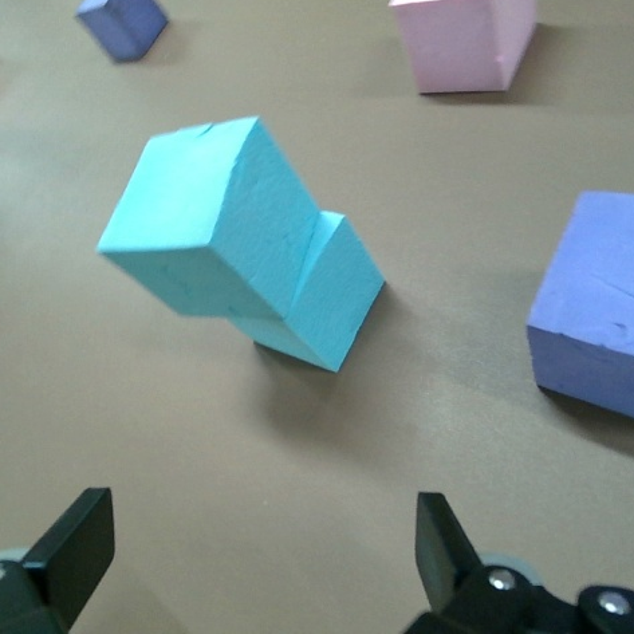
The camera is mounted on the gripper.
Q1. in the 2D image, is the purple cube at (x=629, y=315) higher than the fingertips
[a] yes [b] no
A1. a

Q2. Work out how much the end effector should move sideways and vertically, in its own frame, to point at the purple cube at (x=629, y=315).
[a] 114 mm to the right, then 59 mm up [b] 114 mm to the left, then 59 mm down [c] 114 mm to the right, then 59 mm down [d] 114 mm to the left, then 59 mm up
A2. a

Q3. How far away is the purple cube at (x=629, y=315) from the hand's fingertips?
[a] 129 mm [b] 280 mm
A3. a

